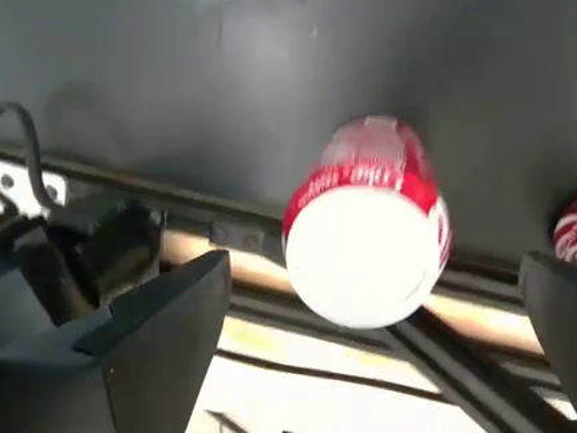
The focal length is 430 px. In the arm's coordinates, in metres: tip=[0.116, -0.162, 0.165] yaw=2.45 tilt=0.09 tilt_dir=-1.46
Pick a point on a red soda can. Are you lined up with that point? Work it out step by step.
Red soda can: at (364, 217)
Spot straight below the gripper: (373, 217)
Gap right in the picture ≈ -0.004 m
Gap up in the picture ≈ 0.000 m
Picture right, in the arm's axes = (cos(yaw), sin(yaw)) = (cos(2.45), sin(2.45)) = (-0.770, 0.638)
Picture up, in the arm's axes = (-sin(yaw), cos(yaw)) = (-0.638, -0.770)
Move = gap right × picture right + gap up × picture up = -0.004 × (-0.770, 0.638) + 0.000 × (-0.638, -0.770) = (0.003, -0.003) m
Target = tip + move = (0.116, -0.162) + (0.003, -0.003) = (0.119, -0.165) m
Length of the move = √(0.003² + (-0.003)²) = 0.004 m
Lined up (within 0.02 m)? 0.004 < 0.02, so yes
